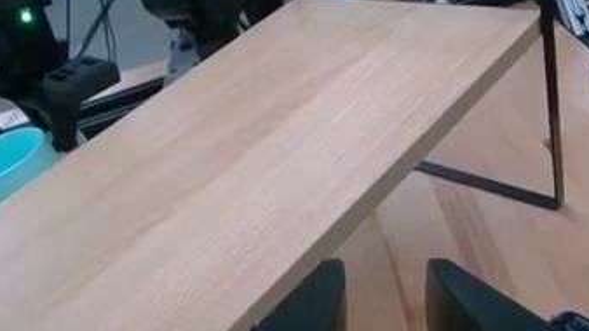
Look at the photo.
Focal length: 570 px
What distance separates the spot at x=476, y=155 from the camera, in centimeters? 45.3 cm
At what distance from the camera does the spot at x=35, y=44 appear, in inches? 19.4 in
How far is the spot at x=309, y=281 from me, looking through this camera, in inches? 3.7 in
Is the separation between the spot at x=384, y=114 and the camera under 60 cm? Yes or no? Yes
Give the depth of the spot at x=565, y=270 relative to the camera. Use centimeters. 33.7 cm
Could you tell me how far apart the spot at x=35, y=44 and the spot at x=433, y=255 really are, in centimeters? 36.9 cm
